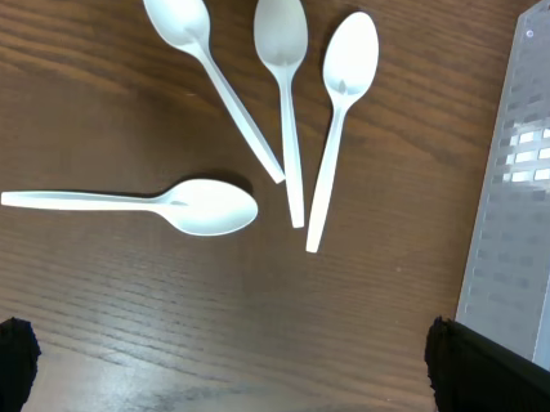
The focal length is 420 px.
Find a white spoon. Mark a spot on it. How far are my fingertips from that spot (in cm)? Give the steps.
Where the fingertips would meet: at (223, 342), depth: about 9.5 cm
White spoon: at (205, 206), depth: about 28.1 cm
Ahead = object depth - fingertip depth = 28.1 - 9.5 = 18.6 cm
Right of the fingertips: about -1.4 cm
Down from the fingertips: about -2.6 cm
Total distance = sqrt(ahead^2 + right^2 + down^2) = sqrt(18.6^2 + (-1.4)^2 + (-2.6)^2) = 18.8 cm
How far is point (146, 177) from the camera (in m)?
0.285
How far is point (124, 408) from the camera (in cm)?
28.1
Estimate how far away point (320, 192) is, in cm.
29.6
